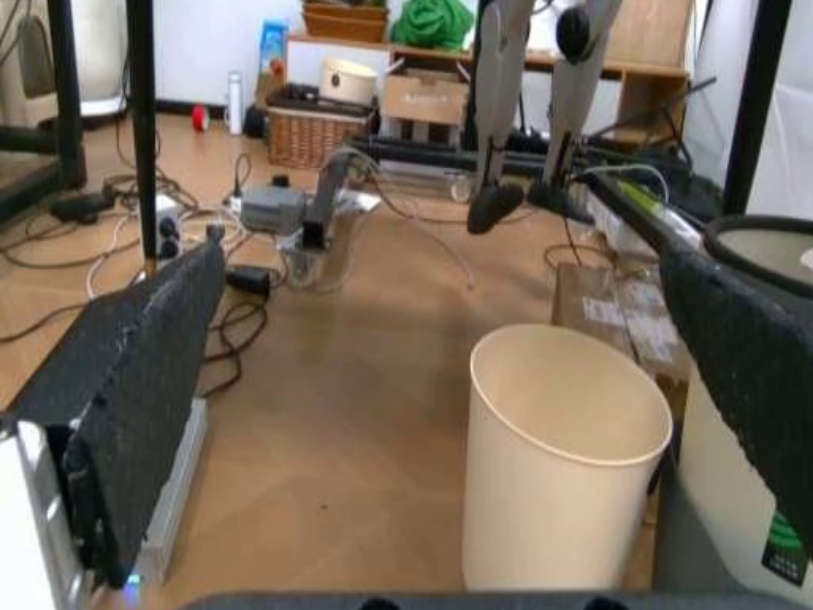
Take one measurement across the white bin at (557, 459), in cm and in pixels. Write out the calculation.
Actual span ~ 19.7 cm
Edges: (468, 455), (655, 464)
Span in the image = sqrt((655 - 468)**2 + (464 - 455)**2) = 187 px
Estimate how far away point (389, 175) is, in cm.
211.9
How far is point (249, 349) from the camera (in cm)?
108.3
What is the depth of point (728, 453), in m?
0.448
